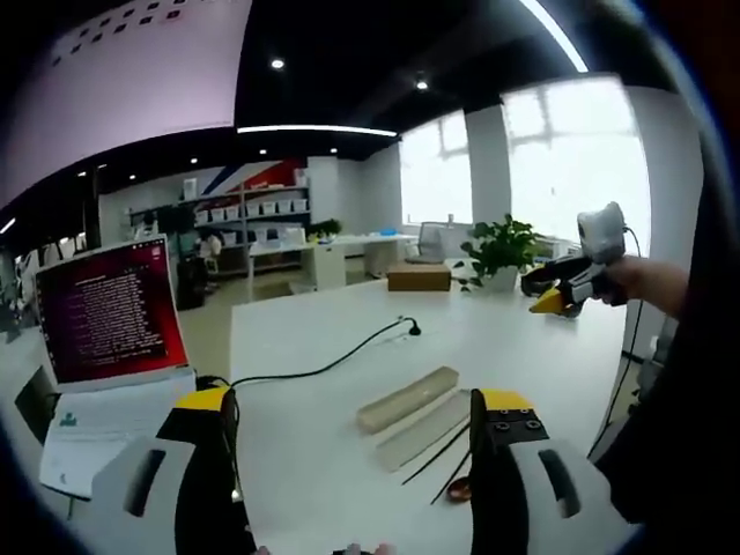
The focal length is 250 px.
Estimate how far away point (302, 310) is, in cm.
95.2
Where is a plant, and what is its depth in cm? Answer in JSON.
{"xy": [500, 245], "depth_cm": 100.9}
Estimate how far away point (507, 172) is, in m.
2.268
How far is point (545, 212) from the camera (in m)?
1.987
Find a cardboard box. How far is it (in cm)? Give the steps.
Position in the image: (405, 276)
Edge pixels: (387, 277), (450, 277)
Span in pixels = 450 - 387 = 63 px
Real span ≈ 29.5 cm
Depth = focal length · real span / span in pixels = 250 · 29.5 / 63 = 117.1 cm
